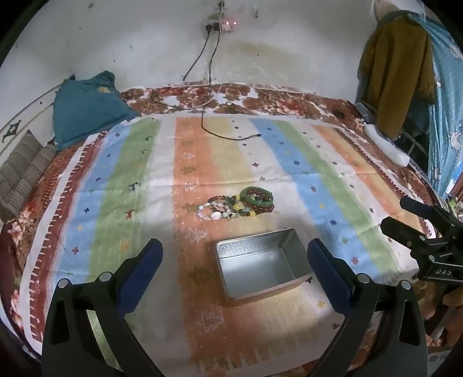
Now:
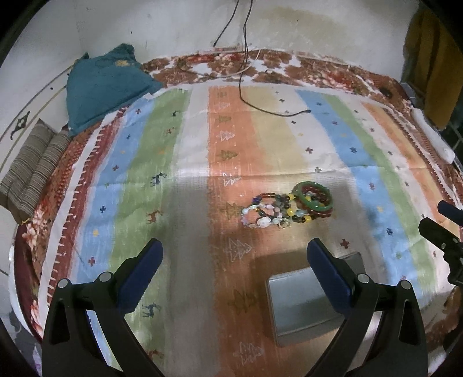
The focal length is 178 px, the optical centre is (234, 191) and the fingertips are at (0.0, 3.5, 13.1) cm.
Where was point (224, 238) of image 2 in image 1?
[185, 227]
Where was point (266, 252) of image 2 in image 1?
[218, 237]
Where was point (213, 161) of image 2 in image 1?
[177, 174]
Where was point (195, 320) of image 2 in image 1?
[161, 291]
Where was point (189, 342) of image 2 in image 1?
[156, 311]
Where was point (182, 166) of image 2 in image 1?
[153, 177]
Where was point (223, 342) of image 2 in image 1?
[186, 309]
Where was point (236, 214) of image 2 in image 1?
[194, 210]
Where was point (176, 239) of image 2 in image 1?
[147, 230]
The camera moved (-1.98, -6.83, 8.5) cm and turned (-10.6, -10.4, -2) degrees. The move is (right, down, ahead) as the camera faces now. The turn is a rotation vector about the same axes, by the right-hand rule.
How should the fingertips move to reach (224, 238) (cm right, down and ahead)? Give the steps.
Match in image 1: (185, 227)
Lens distortion: small
With the camera's turn undone = (185, 227) rotated by (10.6, 10.4, 2) degrees = (219, 192)
Parallax in y = 192 − 238 = -46 px
Pixels from centre = 192 − 191 = 1 px
Depth = (focal length × move down − pixels from centre × move ahead) / parallax = (178 × (-6.83) − 1 × 8.5) / (-46) = (-1215.74 − 8.5) / (-46) = -1224.24 / (-46) = 26.6 cm
Right of the camera = (x − centre x) × depth / focal length = (224 − 234) × 26.6 / 178 = -1.5 cm
Down from the camera = (y − centre y) × depth / focal length = (238 − 191) × 26.6 / 178 = 7.0 cm
From the fingertips = (right, down, depth) − fingertips = (-1.5, 7.0, 26.6) − (0.0, 3.5, 13.1) = (-1.5, 3.5, 13.5) cm
If I closed now, would that point be between the fingertips? no
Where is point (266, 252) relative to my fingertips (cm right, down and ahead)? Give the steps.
Match in image 1: (218, 237)
Lens distortion: small
With the camera's turn undone = (218, 237) rotated by (10.6, 10.4, 2) degrees = (249, 203)
Parallax in y = 203 − 252 = -49 px
Pixels from centre = 203 − 191 = 12 px
Depth = (focal length × move down − pixels from centre × move ahead) / parallax = (178 × (-6.83) − 12 × 8.5) / (-49) = (-1215.74 − 102) / (-49) = -1317.74 / (-49) = 26.9 cm
Right of the camera ≈ 5.1 cm
Down from the camera ≈ 9.7 cm
From the fingertips = (right, down, depth) − fingertips = (5.1, 9.7, 26.9) − (0.0, 3.5, 13.1) = (5.1, 6.2, 13.8) cm
If I closed now, would that point be between the fingertips? no
